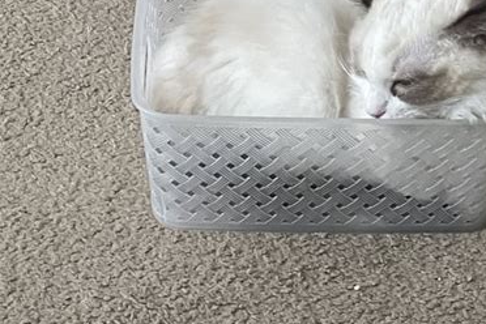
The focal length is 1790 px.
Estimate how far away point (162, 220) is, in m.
1.388
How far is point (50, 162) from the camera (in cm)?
143.6
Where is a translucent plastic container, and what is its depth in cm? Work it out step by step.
Position in the image: (299, 149)
Edges: (132, 76), (485, 222)
Size in the image = sqrt((485 - 132)^2 + (222 - 76)^2) = 382 px
Physical size ≈ 28.9 cm
Distance = focal length * physical size / size in the image = 1790 * 28.9 / 382 = 135.4 cm
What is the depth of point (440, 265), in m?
1.368
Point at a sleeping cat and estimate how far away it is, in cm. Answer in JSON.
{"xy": [358, 42], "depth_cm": 133.3}
